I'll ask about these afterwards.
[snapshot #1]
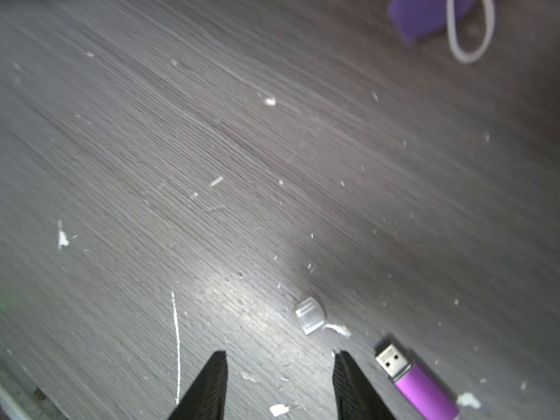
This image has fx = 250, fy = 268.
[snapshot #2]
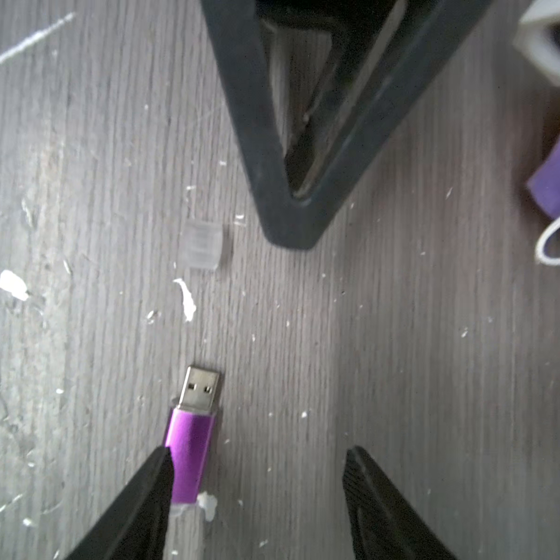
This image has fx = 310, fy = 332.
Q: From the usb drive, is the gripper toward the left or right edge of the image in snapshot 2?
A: right
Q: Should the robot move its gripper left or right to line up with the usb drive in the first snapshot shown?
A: right
